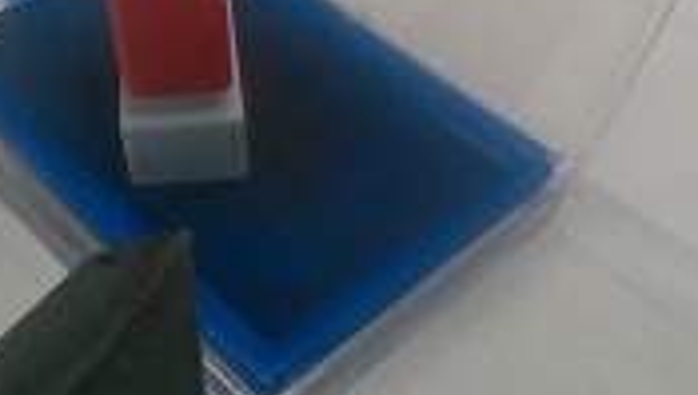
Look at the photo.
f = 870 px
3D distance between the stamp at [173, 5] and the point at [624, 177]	11.4 centimetres
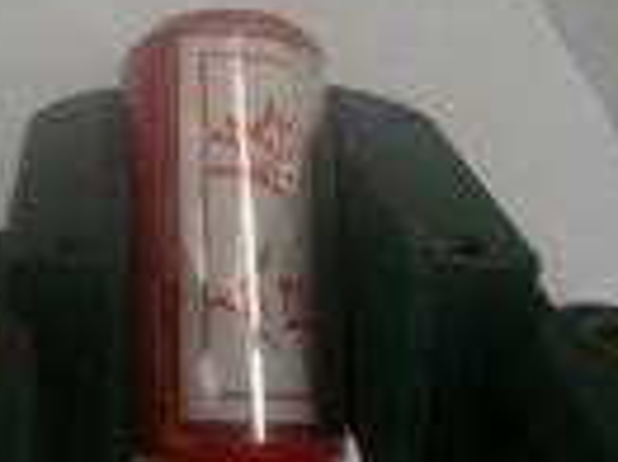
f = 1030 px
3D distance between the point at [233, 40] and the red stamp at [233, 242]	2.2 centimetres
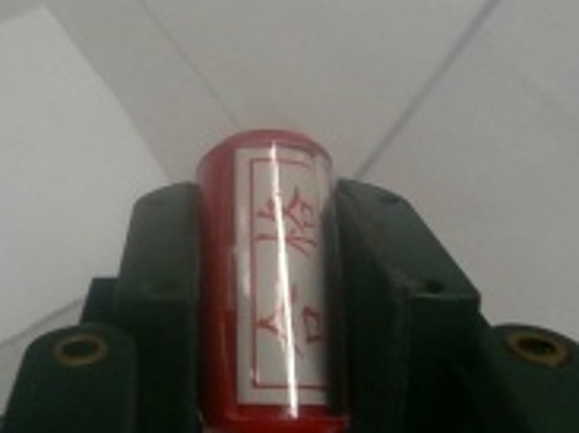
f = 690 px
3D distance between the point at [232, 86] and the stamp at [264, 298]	14.6 centimetres
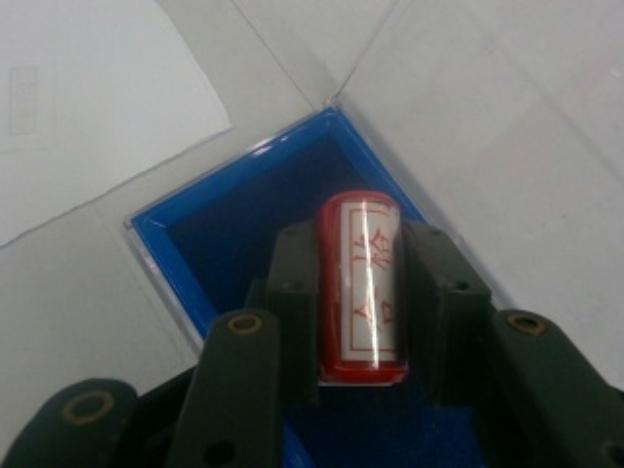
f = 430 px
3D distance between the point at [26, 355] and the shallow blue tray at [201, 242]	6.7 centimetres
